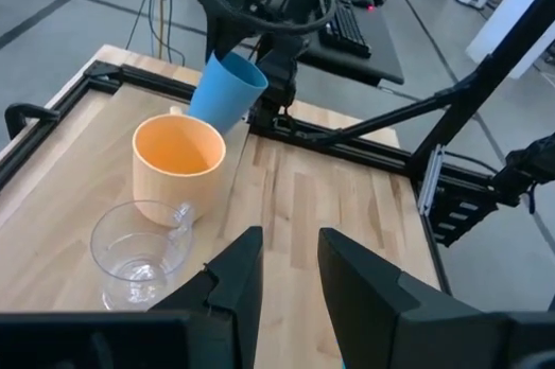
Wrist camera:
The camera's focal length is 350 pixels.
If the wrist turned the camera away from the mug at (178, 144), would it be turning left or right? Format: JSON
Answer:
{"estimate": "right"}
Reading the photo row by row from the top, which of the mug or the blue cup would you reach first? Format: JSON
Answer:
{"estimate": "the blue cup"}
Printing this photo line by line beginning at the top, would the blue cup start printing earlier than the mug? Format: JSON
Answer:
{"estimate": "yes"}
